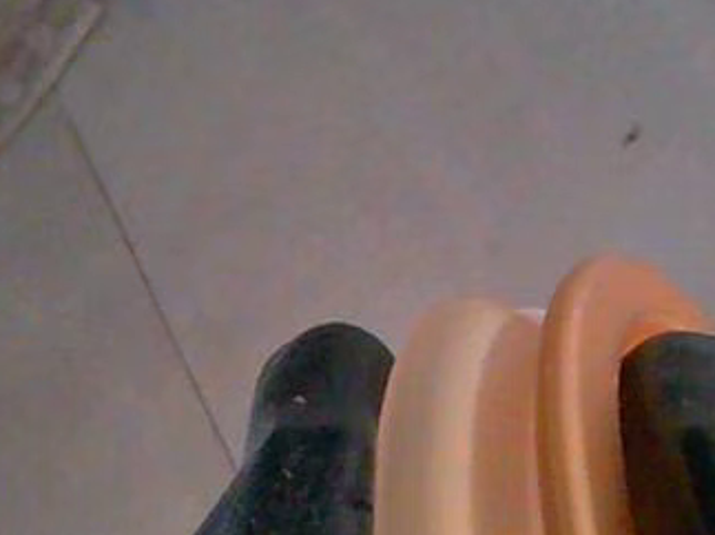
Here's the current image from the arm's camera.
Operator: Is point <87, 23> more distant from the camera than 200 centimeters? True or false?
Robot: False
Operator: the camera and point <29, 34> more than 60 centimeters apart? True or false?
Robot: True
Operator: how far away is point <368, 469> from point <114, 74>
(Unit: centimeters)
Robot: 73.4 centimeters
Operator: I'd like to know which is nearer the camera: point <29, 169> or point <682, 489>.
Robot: Point <682, 489>
